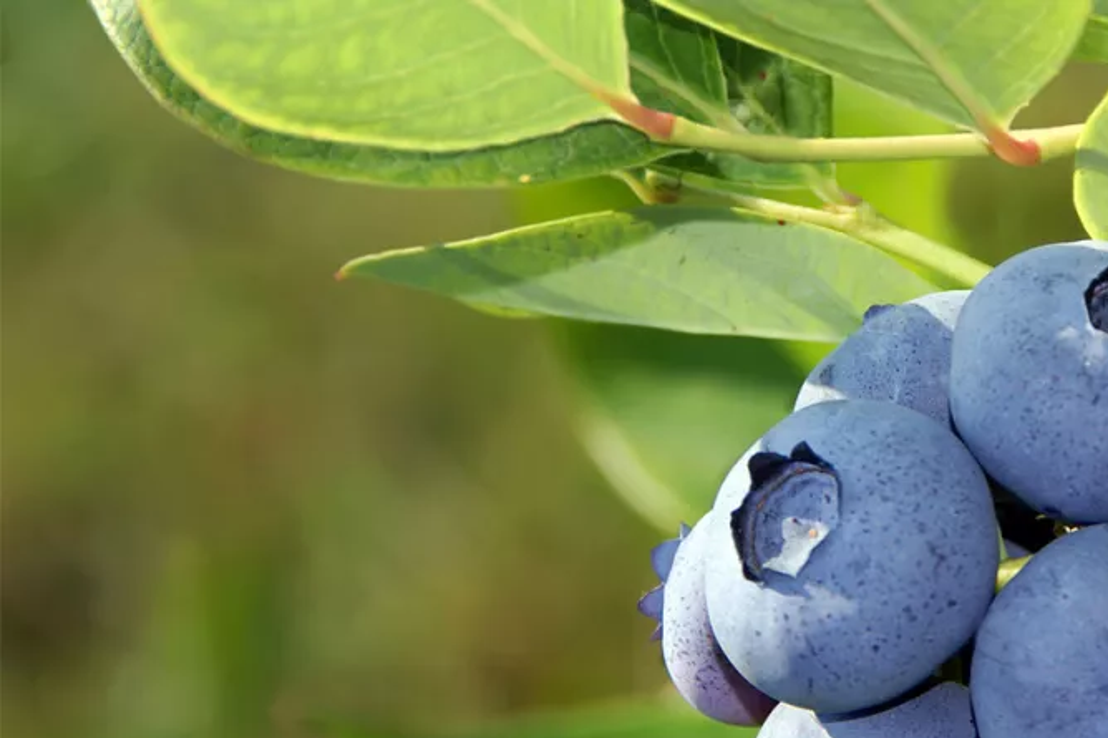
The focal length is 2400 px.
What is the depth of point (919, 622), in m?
0.110
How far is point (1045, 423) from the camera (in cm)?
11.2
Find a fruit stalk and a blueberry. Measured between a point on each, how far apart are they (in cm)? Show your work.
Fruit stalk: at (841, 223), depth ~ 13.6 cm
Blueberry: at (851, 556), depth ~ 10.9 cm
Gap across the image ~ 1.7 cm
Depth gap = 13.6 - 10.9 = 2.7 cm
Total distance = sqrt(gap across the image**2 + depth gap**2) = sqrt(1.7**2 + 2.7**2) = 3.2 cm
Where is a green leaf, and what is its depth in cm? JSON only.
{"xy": [664, 272], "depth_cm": 13.6}
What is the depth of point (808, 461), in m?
0.111
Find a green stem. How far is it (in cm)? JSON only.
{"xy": [972, 141], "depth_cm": 12.4}
